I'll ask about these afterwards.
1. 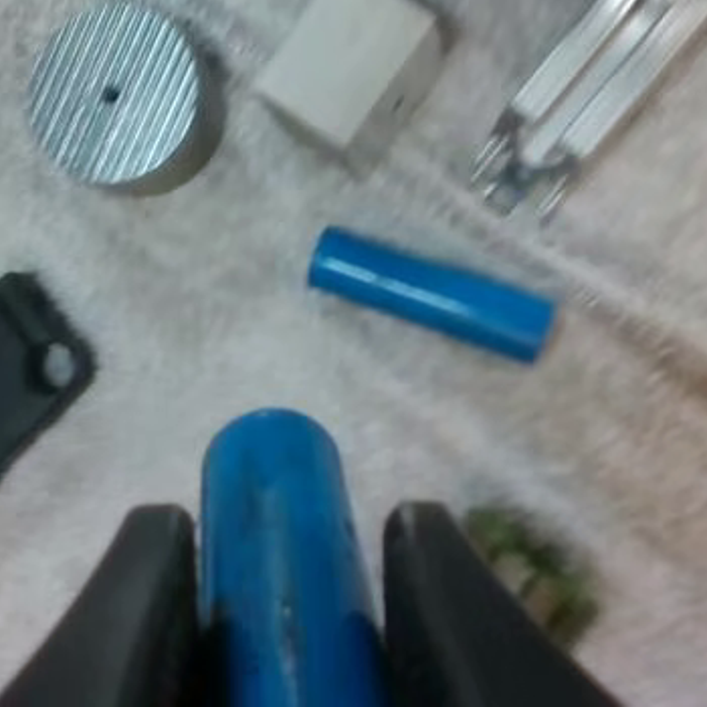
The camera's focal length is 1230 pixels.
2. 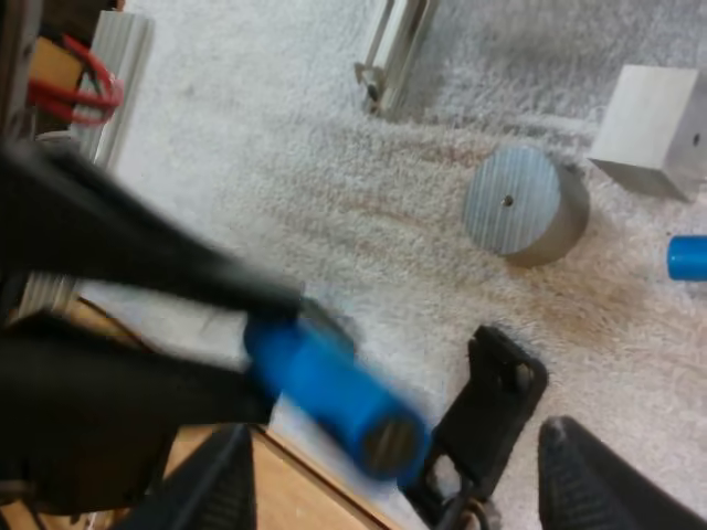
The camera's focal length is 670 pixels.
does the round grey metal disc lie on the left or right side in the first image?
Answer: left
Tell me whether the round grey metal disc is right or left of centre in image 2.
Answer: right
